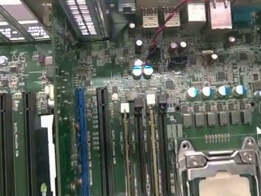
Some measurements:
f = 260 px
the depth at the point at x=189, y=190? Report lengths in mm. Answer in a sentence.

Measured from the camera, the point at x=189, y=190 is 211 millimeters away.

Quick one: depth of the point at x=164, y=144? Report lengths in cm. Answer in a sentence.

The point at x=164, y=144 has a depth from the camera of 21.9 centimeters.

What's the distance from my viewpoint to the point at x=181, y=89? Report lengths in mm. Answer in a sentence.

The camera is separated from the point at x=181, y=89 by 226 millimeters.

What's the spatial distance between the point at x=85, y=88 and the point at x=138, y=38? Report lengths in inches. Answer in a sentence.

The point at x=138, y=38 lies at a distance from the point at x=85, y=88 of about 2.5 inches.

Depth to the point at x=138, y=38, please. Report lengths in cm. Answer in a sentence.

The estimated depth of the point at x=138, y=38 from the camera is 23.1 centimeters.

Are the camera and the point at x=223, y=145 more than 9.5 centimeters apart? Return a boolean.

True

